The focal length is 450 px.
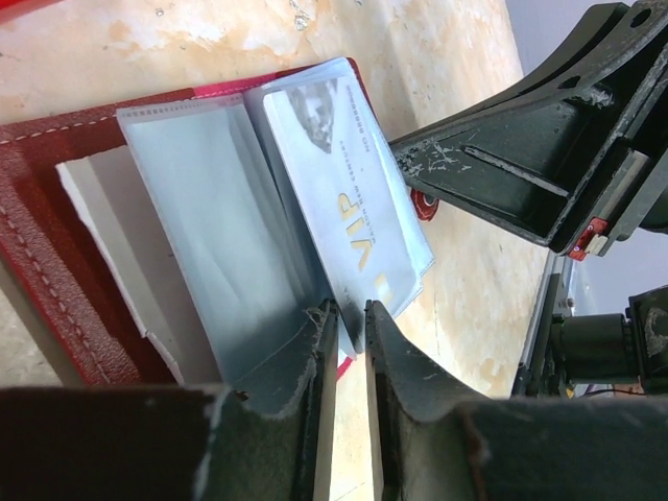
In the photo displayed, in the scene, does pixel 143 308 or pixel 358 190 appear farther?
pixel 358 190

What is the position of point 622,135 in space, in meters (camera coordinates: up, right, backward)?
(0.046, 0.116, -0.176)

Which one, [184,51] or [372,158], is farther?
[372,158]

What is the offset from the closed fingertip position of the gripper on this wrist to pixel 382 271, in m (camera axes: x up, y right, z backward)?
(0.011, 0.013, -0.017)

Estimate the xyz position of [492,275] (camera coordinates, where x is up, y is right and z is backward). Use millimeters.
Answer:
(-18, 116, -326)

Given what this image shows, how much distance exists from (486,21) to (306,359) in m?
0.450

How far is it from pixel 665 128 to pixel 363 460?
0.178 m

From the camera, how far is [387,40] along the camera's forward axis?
9.48 inches

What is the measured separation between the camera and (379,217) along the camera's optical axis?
0.554 feet

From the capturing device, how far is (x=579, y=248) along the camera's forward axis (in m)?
0.186

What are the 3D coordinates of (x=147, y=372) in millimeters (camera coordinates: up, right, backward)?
(-28, -43, -105)

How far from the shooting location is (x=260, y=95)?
0.131 metres

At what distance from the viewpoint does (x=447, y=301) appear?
253mm

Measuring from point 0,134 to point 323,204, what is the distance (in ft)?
0.274

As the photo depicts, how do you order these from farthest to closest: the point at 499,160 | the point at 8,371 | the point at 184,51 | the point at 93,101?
the point at 499,160
the point at 184,51
the point at 93,101
the point at 8,371

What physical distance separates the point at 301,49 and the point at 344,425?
0.143 metres

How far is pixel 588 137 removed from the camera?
0.184 m

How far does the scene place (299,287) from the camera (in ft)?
0.464

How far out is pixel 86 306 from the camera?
97 mm

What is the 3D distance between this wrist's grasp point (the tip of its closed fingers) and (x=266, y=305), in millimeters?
32

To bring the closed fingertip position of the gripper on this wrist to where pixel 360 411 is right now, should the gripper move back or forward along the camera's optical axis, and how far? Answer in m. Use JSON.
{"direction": "forward", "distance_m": 0.023}

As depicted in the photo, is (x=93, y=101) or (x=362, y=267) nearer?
(x=93, y=101)

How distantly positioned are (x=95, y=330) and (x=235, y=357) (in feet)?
0.113

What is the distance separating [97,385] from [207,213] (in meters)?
0.047

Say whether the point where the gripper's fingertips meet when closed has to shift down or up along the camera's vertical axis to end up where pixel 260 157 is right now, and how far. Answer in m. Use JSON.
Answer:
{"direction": "up", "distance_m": 0.047}

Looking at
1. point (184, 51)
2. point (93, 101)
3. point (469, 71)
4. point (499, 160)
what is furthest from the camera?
point (469, 71)

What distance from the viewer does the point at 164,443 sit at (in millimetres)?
32
